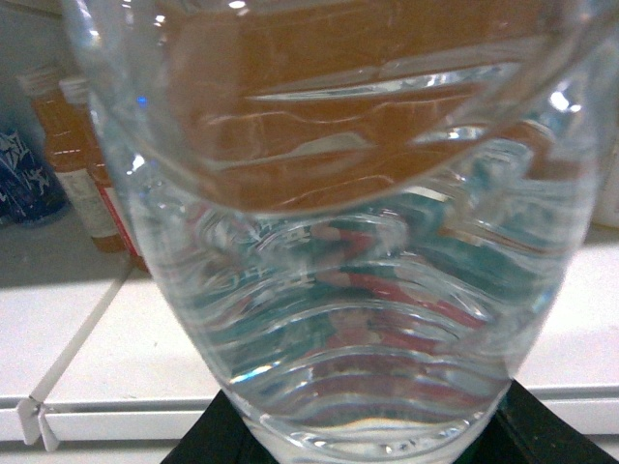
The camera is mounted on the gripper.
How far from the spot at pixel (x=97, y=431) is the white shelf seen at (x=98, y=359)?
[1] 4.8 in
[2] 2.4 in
[2] 2.4 in

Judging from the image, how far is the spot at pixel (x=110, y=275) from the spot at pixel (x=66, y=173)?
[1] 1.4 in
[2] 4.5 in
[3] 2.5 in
[2] 4.5 in

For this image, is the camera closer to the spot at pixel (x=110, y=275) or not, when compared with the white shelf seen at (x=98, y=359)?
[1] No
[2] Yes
[1] No

